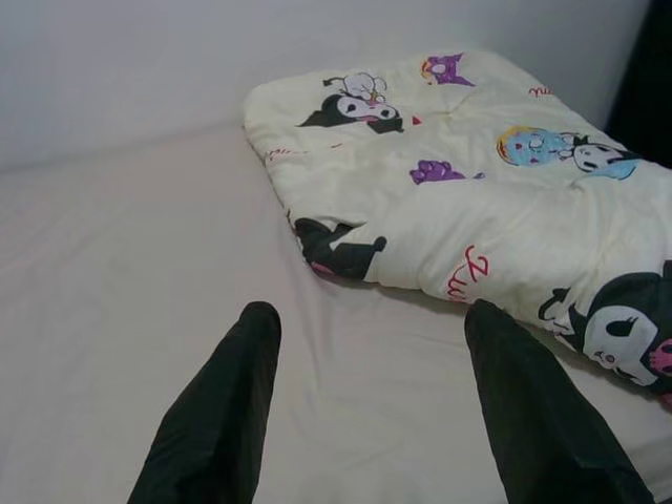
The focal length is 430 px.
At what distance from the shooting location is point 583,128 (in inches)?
30.78

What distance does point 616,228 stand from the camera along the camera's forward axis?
450mm

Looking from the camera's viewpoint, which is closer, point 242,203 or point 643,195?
point 643,195

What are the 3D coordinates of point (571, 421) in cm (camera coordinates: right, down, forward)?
(3.6, 2.7, 6.7)

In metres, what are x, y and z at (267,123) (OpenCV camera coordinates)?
(-0.140, -0.247, 0.833)

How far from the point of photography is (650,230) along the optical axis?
0.443 meters

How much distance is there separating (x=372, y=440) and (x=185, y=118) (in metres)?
0.770

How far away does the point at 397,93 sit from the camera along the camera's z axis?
88.7cm

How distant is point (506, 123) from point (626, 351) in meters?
0.505

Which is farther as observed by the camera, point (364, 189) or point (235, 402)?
point (364, 189)

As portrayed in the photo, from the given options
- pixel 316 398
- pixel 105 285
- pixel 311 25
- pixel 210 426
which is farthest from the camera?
pixel 311 25

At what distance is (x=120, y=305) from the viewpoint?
599 mm

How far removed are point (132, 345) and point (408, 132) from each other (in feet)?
1.838

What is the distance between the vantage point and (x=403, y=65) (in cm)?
93.5

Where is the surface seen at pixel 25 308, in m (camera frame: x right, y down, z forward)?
(-0.447, 0.082, 0.608)

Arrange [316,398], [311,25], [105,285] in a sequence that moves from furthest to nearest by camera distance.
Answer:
1. [311,25]
2. [105,285]
3. [316,398]

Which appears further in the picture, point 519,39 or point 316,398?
point 519,39

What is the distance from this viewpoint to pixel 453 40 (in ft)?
3.207

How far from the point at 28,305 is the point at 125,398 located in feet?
0.824

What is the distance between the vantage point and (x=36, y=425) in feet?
1.553

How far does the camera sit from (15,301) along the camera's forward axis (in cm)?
61.9

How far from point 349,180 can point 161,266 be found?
31.4 centimetres

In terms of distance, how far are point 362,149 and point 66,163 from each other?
63.1 cm
